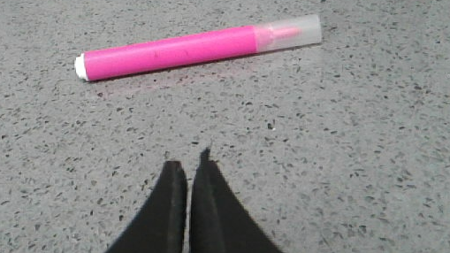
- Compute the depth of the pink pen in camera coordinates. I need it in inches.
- 9.0in
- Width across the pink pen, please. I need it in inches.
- 0.6in
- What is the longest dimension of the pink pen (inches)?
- 5.2in
